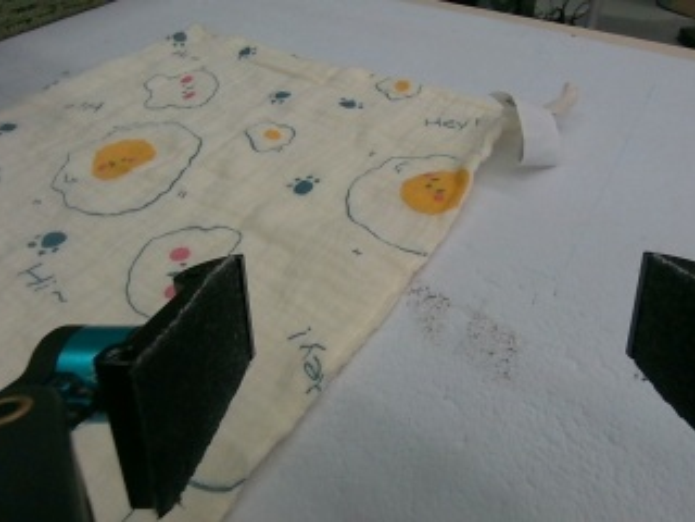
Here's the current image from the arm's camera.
**Question:** What's the depth of point column 385, row 288 in this frame? Reply in plain English.
**Answer:** 19.2 cm from the camera.

**Question:** From where the camera stands, is point column 552, row 483 or point column 46, row 473 closer? Reply in plain English.
**Answer:** It looks like point column 46, row 473 is nearer.

**Question:** What distance separates point column 498, row 442 from the camera? Reply in plain English.
**Answer:** The depth is 14.4 cm.

**Question:** From the camera, how far is point column 526, row 405? Reply in plain English.
**Answer:** Point column 526, row 405 sits about 15.1 cm away.

**Question:** How far is point column 350, row 494 from me, looking through this camera? Reply in plain English.
**Answer:** Around 13.9 cm.

**Question:** In three-dimensional space, how far apart are point column 46, row 473 and point column 498, row 442? Reply in plain English.
**Answer:** Estimated: 12.6 cm.

**Question:** Kindly provide the distance between point column 526, row 405 and point column 385, row 288. Reply in plain English.
**Answer:** Around 7.0 cm, point to point.

